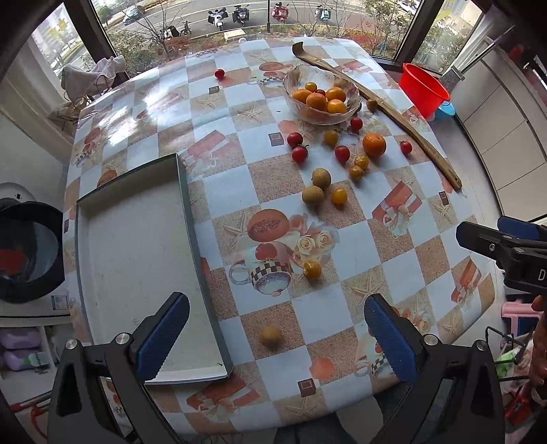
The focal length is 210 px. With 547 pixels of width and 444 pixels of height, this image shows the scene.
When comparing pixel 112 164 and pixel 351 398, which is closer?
pixel 351 398

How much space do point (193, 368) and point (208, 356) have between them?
32 mm

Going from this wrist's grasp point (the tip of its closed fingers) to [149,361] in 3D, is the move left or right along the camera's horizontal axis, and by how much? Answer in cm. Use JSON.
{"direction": "left", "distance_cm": 5.0}

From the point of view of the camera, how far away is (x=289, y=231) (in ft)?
0.877

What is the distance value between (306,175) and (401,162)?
17.5 cm

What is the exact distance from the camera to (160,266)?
0.249 m

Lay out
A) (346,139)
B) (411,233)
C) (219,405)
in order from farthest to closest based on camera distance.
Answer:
(346,139) > (411,233) > (219,405)

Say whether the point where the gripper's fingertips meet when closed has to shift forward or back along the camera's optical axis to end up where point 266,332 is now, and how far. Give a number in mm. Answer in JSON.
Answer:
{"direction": "forward", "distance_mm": 91}

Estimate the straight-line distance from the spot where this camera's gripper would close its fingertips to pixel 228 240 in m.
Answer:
0.147

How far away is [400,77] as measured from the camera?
3.217 feet

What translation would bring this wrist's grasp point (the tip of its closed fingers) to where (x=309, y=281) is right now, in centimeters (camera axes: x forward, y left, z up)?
(12.4, -4.2, -2.4)

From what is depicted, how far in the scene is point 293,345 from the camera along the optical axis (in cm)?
23.6

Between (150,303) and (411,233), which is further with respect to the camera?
(411,233)

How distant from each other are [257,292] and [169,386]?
19.7 centimetres

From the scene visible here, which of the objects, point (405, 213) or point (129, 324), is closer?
point (129, 324)

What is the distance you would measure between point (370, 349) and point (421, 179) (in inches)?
11.23

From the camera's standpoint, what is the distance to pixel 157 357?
0.223 feet

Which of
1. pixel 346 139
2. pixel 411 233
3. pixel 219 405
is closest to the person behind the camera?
pixel 219 405

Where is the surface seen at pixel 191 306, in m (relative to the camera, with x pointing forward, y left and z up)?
(0.240, 0.105, -0.092)

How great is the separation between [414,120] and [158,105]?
52.0cm

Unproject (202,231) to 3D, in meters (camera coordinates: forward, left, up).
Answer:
(0.265, 0.095, 0.003)

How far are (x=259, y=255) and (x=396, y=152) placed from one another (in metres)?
0.286

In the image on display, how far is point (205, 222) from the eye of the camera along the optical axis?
267 mm

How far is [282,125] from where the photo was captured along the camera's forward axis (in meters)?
0.304

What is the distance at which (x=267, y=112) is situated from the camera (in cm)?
31.0

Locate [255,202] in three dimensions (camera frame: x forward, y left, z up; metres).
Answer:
(0.274, 0.026, 0.041)

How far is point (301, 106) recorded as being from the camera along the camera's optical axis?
10.19 inches
